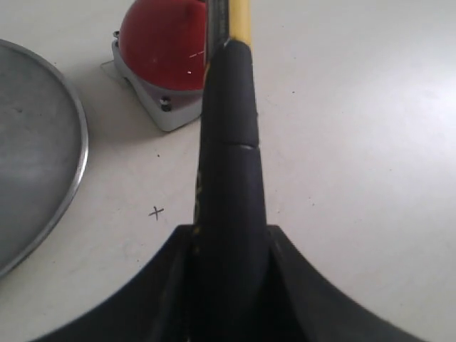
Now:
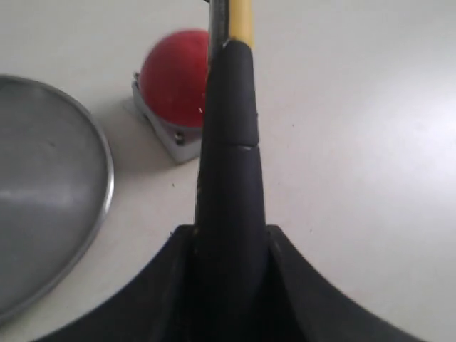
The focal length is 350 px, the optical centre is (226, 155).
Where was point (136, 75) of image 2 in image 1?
[116, 34]
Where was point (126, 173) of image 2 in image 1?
[104, 142]
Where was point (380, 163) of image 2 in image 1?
[388, 132]
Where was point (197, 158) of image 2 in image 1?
[186, 126]
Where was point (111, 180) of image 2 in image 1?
[85, 149]
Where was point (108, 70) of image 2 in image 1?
[85, 29]
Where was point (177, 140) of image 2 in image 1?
[162, 106]
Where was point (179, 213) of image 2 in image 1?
[165, 186]
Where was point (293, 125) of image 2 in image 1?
[292, 91]
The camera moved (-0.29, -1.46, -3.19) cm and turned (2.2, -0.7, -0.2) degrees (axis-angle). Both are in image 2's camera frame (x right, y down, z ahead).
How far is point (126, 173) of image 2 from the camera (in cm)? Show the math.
Match in image 1: (104, 142)
Lens distortion: small
Corrected for the turn = (104, 142) rotated by (-2.2, 0.7, 0.2) degrees = (109, 155)
Disparity in y = 155 - 173 = -18 px
Pixels from centre = 155 - 155 = 0 px
Depth = (focal length · move down - pixels from centre · move ahead) / disparity = (350 · (-1.46) - 0 · (-3.19)) / (-18) = (-511 - 0) / (-18) = -511 / (-18) = 28.4 cm
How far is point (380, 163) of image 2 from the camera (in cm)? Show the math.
Match in image 1: (388, 132)
Lens distortion: small
Corrected for the turn = (388, 132) rotated by (-2.2, 0.7, 0.2) degrees = (393, 146)
Disparity in y = 146 - 163 = -17 px
Pixels from centre = 146 - 155 = -9 px
Depth = (focal length · move down - pixels from centre · move ahead) / disparity = (350 · (-1.46) - (-9) · (-3.19)) / (-17) = (-511 - 28.71) / (-17) = -539.71 / (-17) = 31.7 cm
